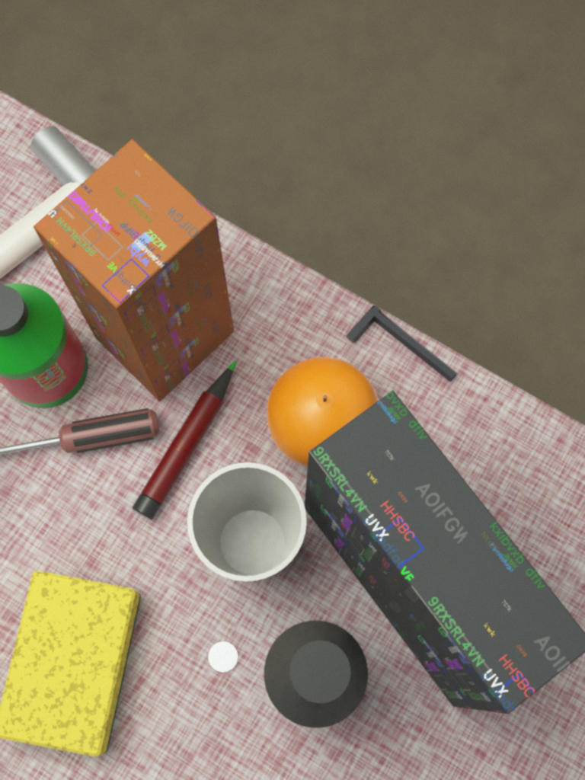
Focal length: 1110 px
Less than 32 centimeters between the lens and the bottle at pixel <315, 674>? Answer yes or no. Answer: no
How far from the camera would you say the sponge at pixel <68, 663> is? Round it. Answer: approximately 74 centimeters
How far is the marker at pixel <183, 446> from where the picture was taken? Round it. Answer: approximately 79 centimeters
Checking: how far is the hex key at pixel <402, 338> from my camera right now? Round it. Answer: approximately 82 centimeters
Measured from the camera, is pixel <218, 562> farther than pixel <469, 212>? Answer yes or no. Answer: no
